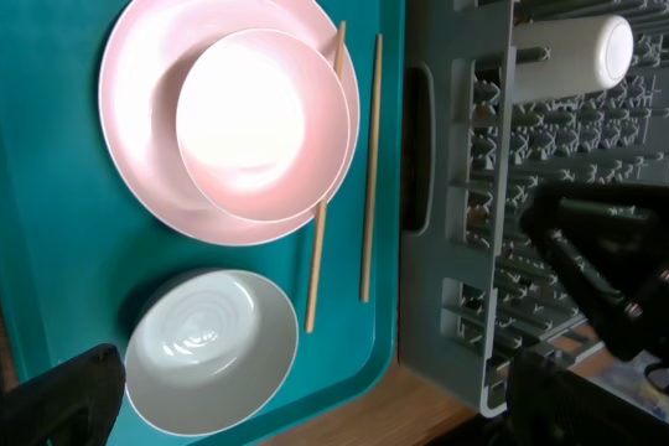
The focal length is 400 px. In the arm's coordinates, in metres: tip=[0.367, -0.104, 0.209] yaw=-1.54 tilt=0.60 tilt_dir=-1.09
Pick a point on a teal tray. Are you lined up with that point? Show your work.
Teal tray: at (83, 253)
Where the gripper would land, going straight down: (151, 215)
Error right in the image ≈ -0.043 m
Error up in the image ≈ -0.021 m
Image right, in the arm's axes = (cos(yaw), sin(yaw)) = (cos(-1.54), sin(-1.54)) = (0.031, -1.000)
Image up, in the arm's axes = (-sin(yaw), cos(yaw)) = (1.000, 0.031)
Move = error right × image right + error up × image up = -0.043 × (0.031, -1.000) + (-0.021) × (1.000, 0.031) = (-0.022, 0.042) m
New position = tip + move = (0.367, -0.104) + (-0.022, 0.042) = (0.345, -0.062) m
Length of the move = √((-0.022)² + 0.042²) = 0.047 m
Lined up (within 0.02 m)? 0.047 ≥ 0.02, so no
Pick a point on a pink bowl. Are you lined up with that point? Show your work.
Pink bowl: at (262, 113)
Where the gripper would land, going straight down: (151, 215)
Error right in the image ≈ 0.080 m
Error up in the image ≈ 0.071 m
Image right, in the arm's axes = (cos(yaw), sin(yaw)) = (cos(-1.54), sin(-1.54)) = (0.031, -1.000)
Image up, in the arm's axes = (-sin(yaw), cos(yaw)) = (1.000, 0.031)
Move = error right × image right + error up × image up = 0.080 × (0.031, -1.000) + 0.071 × (1.000, 0.031) = (0.073, -0.078) m
New position = tip + move = (0.367, -0.104) + (0.073, -0.078) = (0.440, -0.182) m
Length of the move = √(0.073² + (-0.078)²) = 0.107 m
Lined up (within 0.02 m)? 0.107 ≥ 0.02, so no
